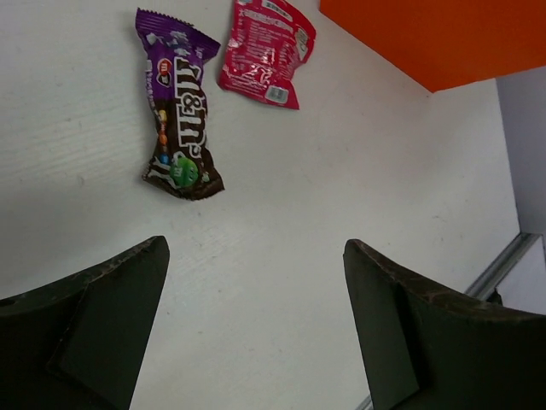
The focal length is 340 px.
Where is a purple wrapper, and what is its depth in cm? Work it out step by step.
Pixel: (177, 107)
Edges: (177, 19), (181, 197)
Size in pixels = √((181 − 177)² + (197 − 19)²) = 178 px
Physical size ≈ 12.7 cm
Depth = focal length × physical size ÷ size in pixels = 340 × 12.7 ÷ 178 = 24.3 cm
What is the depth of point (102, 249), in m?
0.238
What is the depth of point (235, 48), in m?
0.277
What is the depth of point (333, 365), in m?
0.367
